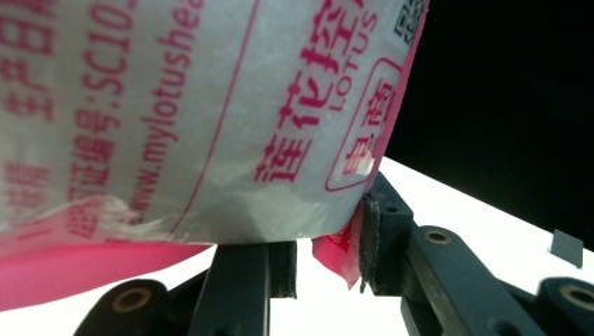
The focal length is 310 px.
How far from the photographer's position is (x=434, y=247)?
67 millimetres

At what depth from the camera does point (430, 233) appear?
0.072 meters

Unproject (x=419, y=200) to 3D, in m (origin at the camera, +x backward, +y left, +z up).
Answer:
(-0.277, -0.112, -0.030)

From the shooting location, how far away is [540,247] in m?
0.246

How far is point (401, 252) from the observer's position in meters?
0.077

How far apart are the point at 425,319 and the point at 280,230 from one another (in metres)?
0.039

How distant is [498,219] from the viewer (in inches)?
10.71

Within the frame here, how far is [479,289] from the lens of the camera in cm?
5.5

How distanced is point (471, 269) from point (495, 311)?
0.035ft

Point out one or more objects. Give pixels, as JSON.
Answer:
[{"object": "pouch", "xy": [210, 126]}]

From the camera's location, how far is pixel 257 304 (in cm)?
5.3

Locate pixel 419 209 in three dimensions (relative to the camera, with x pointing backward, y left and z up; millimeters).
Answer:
(-266, -107, -36)

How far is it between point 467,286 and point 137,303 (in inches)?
2.39

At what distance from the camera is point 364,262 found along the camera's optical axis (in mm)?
83

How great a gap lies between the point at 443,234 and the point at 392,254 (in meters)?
0.013
